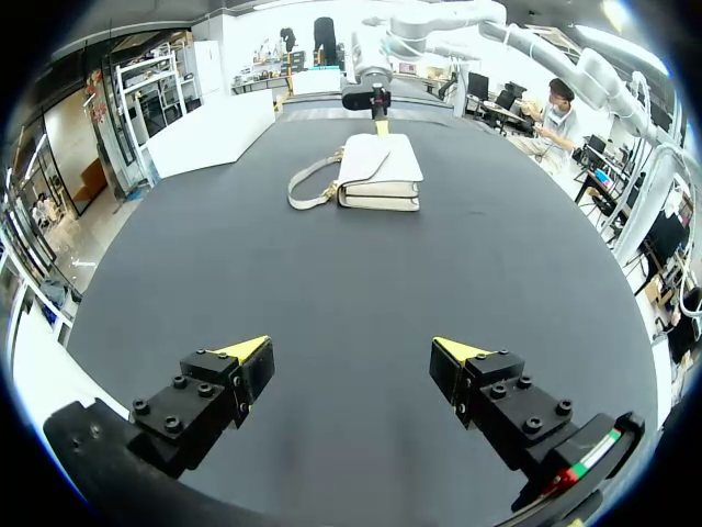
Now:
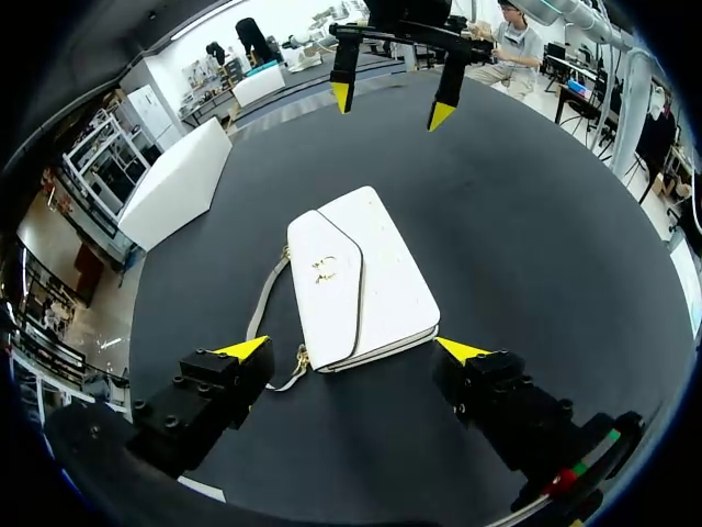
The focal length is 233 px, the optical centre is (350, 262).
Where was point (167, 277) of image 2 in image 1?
[170, 205]
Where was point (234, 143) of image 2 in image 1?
[277, 120]
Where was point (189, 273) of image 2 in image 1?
[193, 208]
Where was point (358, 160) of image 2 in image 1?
hidden
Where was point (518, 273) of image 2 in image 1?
[502, 298]
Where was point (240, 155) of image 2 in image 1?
[279, 131]
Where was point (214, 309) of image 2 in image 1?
[205, 242]
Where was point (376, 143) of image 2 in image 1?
hidden
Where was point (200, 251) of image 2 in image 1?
[211, 193]
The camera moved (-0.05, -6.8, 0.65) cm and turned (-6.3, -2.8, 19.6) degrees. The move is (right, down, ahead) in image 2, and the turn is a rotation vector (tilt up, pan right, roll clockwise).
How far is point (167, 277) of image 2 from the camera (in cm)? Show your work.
Match in image 1: (170, 205)
Lens distortion: too large to triangulate
Depth by eye ≈ 42.5 cm
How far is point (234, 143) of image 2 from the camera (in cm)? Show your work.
Match in image 1: (277, 120)
Lens distortion: too large to triangulate
Depth by eye ≈ 74.3 cm
